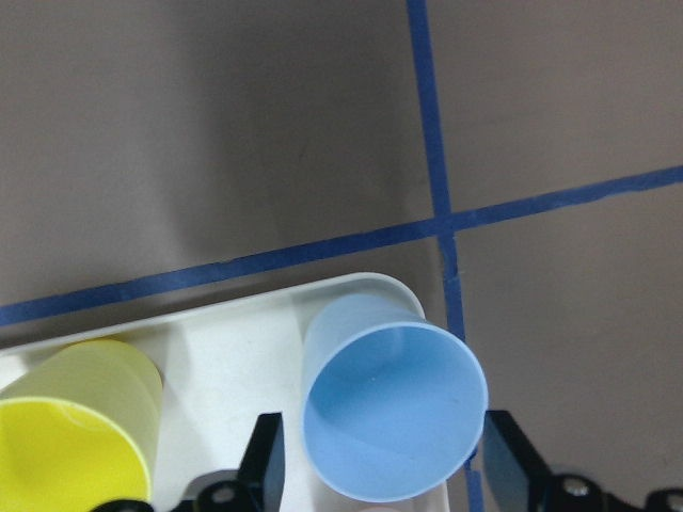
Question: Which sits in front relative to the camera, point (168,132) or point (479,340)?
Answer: Between point (479,340) and point (168,132), the nearer to the camera turns out to be point (168,132).

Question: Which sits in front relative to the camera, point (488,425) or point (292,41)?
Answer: Between point (292,41) and point (488,425), the nearer to the camera turns out to be point (488,425).

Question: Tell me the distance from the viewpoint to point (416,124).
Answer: The distance from the camera to point (416,124) is 10.6 in.

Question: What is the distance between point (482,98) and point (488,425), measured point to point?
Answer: The distance separating point (482,98) and point (488,425) is roughly 7.5 in.

